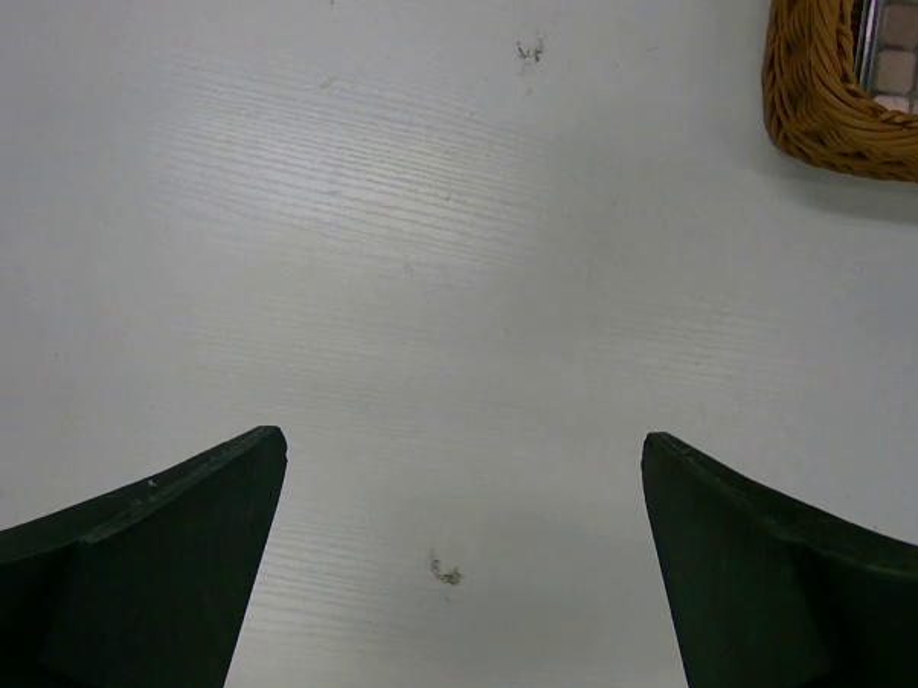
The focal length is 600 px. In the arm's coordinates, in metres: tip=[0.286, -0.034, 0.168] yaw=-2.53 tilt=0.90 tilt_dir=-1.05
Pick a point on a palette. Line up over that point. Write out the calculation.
Palette: pixel (917, 40)
Spot straight below the gripper: (438, 411)
Error right in the picture: about 0.230 m
Error up in the picture: about 0.181 m
Picture right, in the arm's axes = (cos(yaw), sin(yaw)) = (cos(-2.53), sin(-2.53)) = (-0.819, -0.574)
Picture up, in the arm's axes = (-sin(yaw), cos(yaw)) = (0.574, -0.819)
Move = error right * picture right + error up * picture up = 0.230 * (-0.819, -0.574) + 0.181 * (0.574, -0.819) = (-0.084, -0.280) m
Goal = tip + move = (0.286, -0.034) + (-0.084, -0.280) = (0.202, -0.314) m
Distance to move = sqrt((-0.084)^2 + (-0.280)^2) = 0.292 m
Lined up to begin with (within 0.02 m)? 0.292 >= 0.02, so no
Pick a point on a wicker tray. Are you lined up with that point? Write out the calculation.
Wicker tray: pixel (821, 119)
Spot straight below the gripper: (438, 411)
Error right in the picture: about 0.176 m
Error up in the picture: about 0.138 m
Picture right, in the arm's axes = (cos(yaw), sin(yaw)) = (cos(-2.53), sin(-2.53)) = (-0.819, -0.574)
Picture up, in the arm's axes = (-sin(yaw), cos(yaw)) = (0.574, -0.819)
Move = error right * picture right + error up * picture up = 0.176 * (-0.819, -0.574) + 0.138 * (0.574, -0.819) = (-0.065, -0.214) m
Goal = tip + move = (0.286, -0.034) + (-0.065, -0.214) = (0.221, -0.248) m
Distance to move = sqrt((-0.065)^2 + (-0.214)^2) = 0.224 m
Lined up (within 0.02 m)? 0.224 >= 0.02, so no
